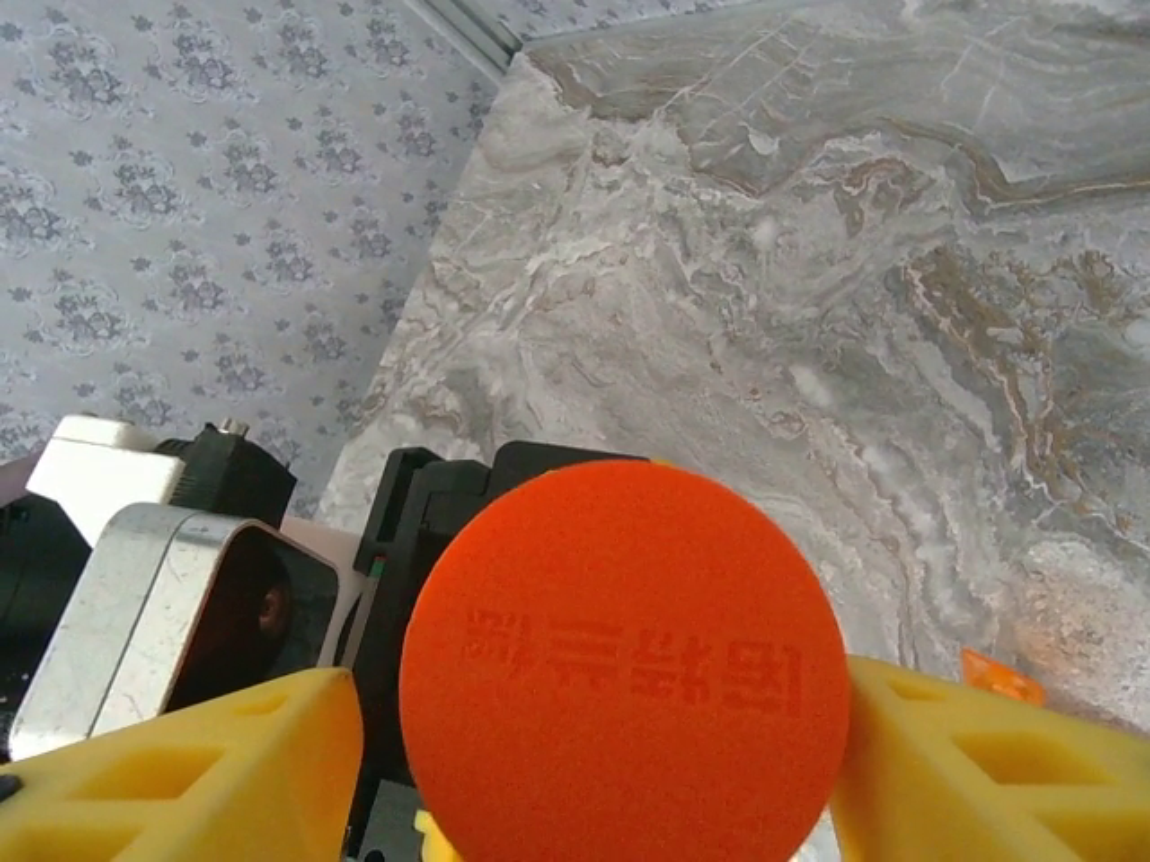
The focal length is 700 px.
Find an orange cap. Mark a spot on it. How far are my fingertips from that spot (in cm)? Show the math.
Where the fingertips would meet: pixel (585, 697), depth ≈ 9.3 cm
Orange cap: pixel (624, 690), depth ≈ 7.1 cm
Ahead = object depth - fingertip depth = 7.1 - 9.3 = -2.2 cm
Right of the fingertips ≈ 0.4 cm
Down from the fingertips ≈ -0.9 cm
Distance = sqrt(ahead^2 + right^2 + down^2) = sqrt((-2.2)^2 + 0.4^2 + (-0.9)^2) = 2.4 cm
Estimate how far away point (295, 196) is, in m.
0.66
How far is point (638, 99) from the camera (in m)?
0.56
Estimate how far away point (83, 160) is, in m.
0.55
